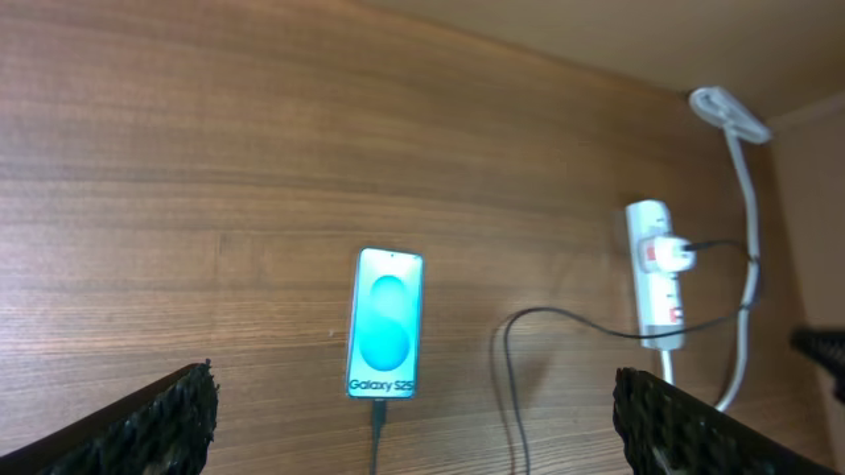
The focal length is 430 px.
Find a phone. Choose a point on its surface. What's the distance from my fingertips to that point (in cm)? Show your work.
Where the fingertips would meet: pixel (419, 389), depth ≈ 9.5 cm
Phone: pixel (388, 276), depth ≈ 44.1 cm
Ahead = object depth - fingertip depth = 44.1 - 9.5 = 34.6 cm
Right of the fingertips ≈ -3.5 cm
Down from the fingertips ≈ 0.5 cm
Total distance = √(ahead² + right² + down²) = √(34.6² + (-3.5)² + 0.5²) = 34.8 cm
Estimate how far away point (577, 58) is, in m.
0.633
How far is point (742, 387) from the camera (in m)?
0.647
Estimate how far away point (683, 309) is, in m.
0.628
